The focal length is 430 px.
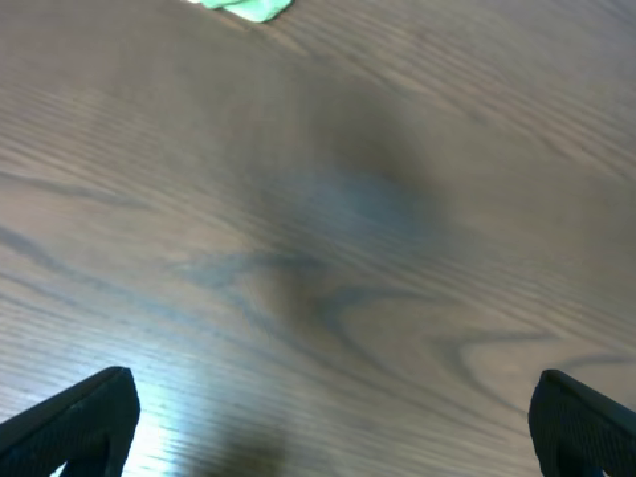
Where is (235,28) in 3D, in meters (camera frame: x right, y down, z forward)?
(-0.074, -0.189, 0.388)

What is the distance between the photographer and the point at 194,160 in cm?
35.4

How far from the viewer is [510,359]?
36.5cm

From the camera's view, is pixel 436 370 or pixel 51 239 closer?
pixel 51 239

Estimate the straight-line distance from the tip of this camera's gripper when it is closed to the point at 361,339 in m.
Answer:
0.257

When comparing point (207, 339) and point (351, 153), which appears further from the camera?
point (351, 153)

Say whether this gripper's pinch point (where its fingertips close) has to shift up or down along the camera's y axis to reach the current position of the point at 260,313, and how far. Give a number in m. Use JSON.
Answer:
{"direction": "down", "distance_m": 0.024}

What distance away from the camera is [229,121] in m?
0.367

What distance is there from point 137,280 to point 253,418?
13.4 centimetres

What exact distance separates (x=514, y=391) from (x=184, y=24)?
0.427 metres

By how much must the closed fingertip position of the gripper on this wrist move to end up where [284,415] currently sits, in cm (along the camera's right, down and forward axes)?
(-2.7, 9.8, 22.7)

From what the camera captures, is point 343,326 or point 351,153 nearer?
point 343,326

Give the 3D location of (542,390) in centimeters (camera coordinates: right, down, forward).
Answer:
(4.8, 3.2, 8.9)

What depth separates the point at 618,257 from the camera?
0.410 m

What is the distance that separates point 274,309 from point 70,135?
210 mm

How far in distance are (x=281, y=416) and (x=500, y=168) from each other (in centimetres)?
29.7

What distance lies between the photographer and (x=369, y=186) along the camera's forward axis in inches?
14.86

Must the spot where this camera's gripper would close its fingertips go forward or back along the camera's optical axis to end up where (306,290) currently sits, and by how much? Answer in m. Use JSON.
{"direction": "forward", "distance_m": 0.251}

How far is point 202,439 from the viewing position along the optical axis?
0.308 meters

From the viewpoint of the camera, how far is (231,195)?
353 mm

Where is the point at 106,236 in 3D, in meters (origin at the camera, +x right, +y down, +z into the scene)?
(-0.159, -0.002, 0.328)

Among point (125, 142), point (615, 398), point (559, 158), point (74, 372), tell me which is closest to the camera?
point (74, 372)

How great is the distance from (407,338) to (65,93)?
1.113ft

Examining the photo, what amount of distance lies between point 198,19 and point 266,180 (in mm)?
161

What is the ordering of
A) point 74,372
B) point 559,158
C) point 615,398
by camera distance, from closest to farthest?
point 74,372 → point 615,398 → point 559,158

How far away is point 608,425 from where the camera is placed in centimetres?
6.8

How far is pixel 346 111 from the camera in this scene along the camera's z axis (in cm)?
39.0
